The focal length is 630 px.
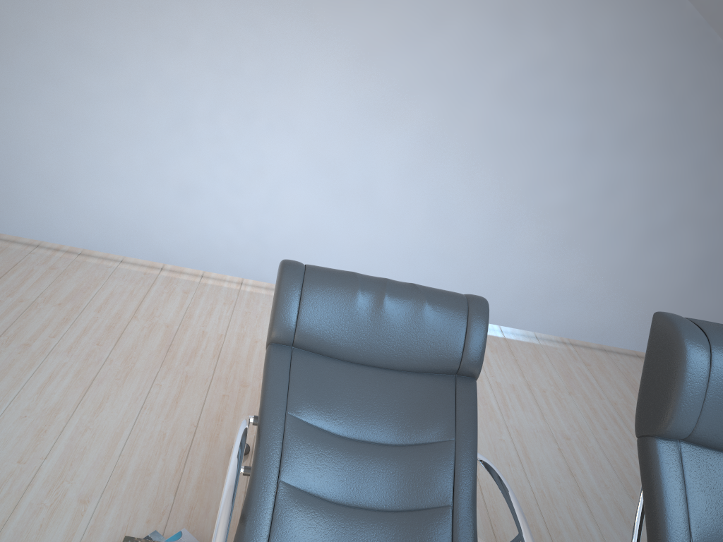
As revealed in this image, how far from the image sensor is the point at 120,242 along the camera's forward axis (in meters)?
3.83

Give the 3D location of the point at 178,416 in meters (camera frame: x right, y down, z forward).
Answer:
(-0.79, 0.63, 2.71)

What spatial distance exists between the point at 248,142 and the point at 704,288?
3086 mm

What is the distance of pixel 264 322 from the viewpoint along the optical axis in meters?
3.60

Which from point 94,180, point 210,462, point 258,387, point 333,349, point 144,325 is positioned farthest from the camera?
point 94,180

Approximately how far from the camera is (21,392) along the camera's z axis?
262 centimetres

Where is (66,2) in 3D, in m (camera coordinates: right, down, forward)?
(-1.55, -1.41, 3.28)

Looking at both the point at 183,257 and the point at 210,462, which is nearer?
the point at 210,462

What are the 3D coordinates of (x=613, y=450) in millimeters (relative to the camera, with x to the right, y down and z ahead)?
(1299, 924, 3221)

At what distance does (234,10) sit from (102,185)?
1280 millimetres

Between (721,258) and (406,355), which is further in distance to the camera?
(721,258)

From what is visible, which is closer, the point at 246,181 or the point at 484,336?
the point at 484,336

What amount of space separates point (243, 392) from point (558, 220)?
220 cm

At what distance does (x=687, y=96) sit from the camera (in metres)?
3.61

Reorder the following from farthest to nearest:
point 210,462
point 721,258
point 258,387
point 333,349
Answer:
point 721,258, point 258,387, point 210,462, point 333,349

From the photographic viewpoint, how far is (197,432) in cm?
264

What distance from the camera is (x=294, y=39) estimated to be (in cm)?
340

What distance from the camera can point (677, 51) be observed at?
3.51 metres

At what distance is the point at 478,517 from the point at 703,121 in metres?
2.67

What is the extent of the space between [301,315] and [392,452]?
516 millimetres

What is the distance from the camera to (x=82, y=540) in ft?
6.74

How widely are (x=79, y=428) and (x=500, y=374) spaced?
2.27 metres

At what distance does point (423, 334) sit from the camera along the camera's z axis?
82.3 inches
